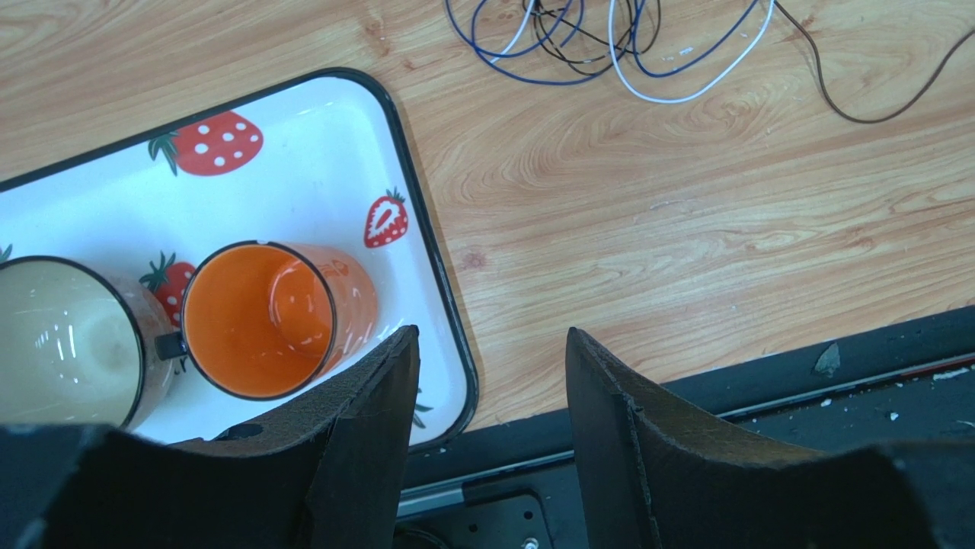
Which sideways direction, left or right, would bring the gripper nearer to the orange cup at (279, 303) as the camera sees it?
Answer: Left.
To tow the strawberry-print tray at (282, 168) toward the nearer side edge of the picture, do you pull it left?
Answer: Yes.
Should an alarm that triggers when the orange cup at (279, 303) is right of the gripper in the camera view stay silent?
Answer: Yes.
